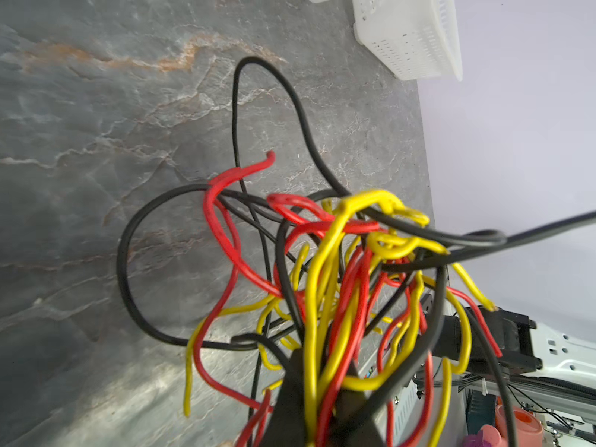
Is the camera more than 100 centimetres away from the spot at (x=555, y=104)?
No.
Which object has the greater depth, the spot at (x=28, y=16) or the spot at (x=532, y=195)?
The spot at (x=532, y=195).
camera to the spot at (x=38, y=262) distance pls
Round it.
~11 centimetres.
